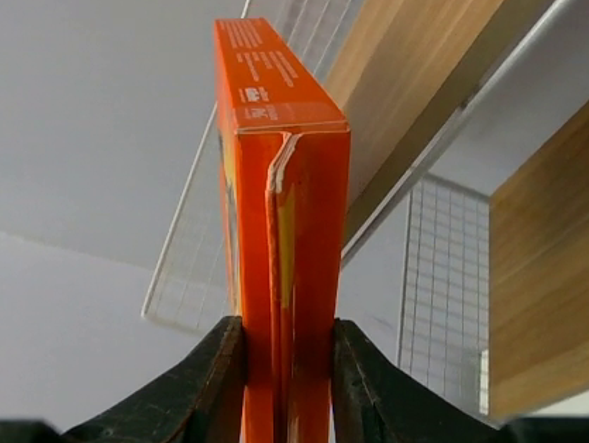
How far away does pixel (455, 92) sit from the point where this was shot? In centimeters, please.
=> I'd say 16.2 centimeters.
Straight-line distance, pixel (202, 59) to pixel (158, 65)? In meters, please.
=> Best guess: 0.038 meters.
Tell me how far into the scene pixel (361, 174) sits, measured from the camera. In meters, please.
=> I'd say 0.217 meters.
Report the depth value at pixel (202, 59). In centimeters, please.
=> Estimated at 43.6 centimeters.
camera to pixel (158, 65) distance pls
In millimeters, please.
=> That's 447 millimeters.
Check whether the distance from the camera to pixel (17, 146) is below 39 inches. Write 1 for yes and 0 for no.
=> 1
